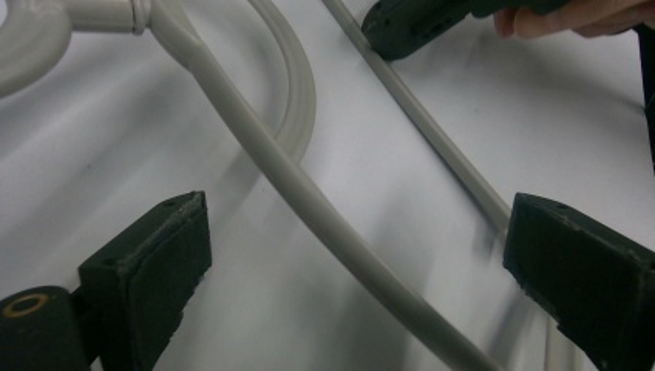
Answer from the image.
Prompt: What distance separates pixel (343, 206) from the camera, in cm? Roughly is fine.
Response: 12 cm

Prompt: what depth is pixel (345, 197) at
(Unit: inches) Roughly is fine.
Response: 5 in

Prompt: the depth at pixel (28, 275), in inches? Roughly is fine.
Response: 3 in

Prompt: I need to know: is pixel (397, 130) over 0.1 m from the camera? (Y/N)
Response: Y

